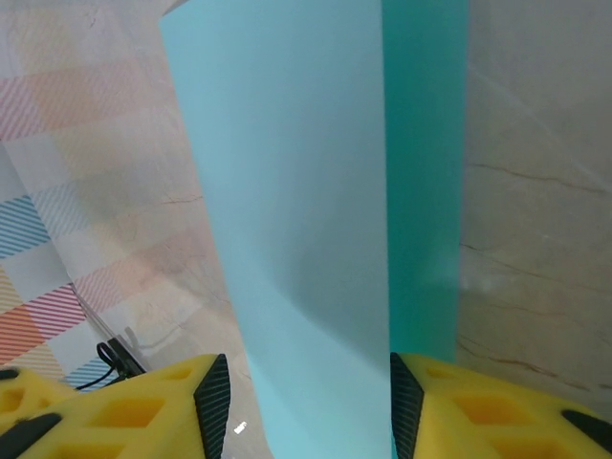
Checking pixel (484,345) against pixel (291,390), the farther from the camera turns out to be pixel (291,390).
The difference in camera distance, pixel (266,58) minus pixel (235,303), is -7.2 cm.
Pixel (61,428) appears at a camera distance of 6.0 cm.
